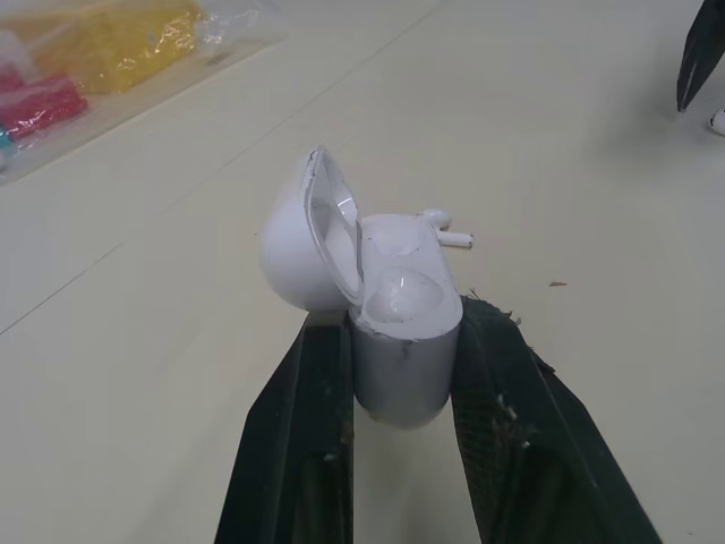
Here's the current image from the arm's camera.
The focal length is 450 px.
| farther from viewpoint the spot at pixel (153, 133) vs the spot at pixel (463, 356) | the spot at pixel (153, 133) |
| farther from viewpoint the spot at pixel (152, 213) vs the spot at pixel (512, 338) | the spot at pixel (152, 213) |
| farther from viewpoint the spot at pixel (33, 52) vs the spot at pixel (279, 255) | the spot at pixel (33, 52) |
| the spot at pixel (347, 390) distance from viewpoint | 65mm |
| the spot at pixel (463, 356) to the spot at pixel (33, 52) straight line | 531mm |
